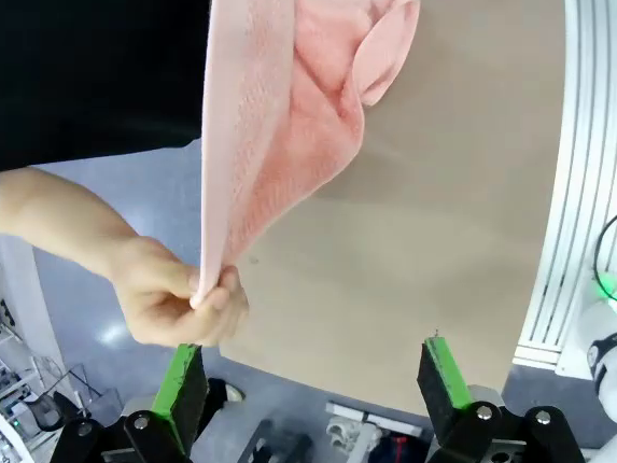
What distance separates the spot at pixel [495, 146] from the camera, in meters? 0.515
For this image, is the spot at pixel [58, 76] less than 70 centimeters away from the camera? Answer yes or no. yes
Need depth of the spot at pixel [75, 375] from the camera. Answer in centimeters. 299.0
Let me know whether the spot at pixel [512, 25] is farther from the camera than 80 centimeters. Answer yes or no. no
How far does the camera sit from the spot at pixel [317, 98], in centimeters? 54.1
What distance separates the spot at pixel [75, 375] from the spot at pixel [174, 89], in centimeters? 341.1
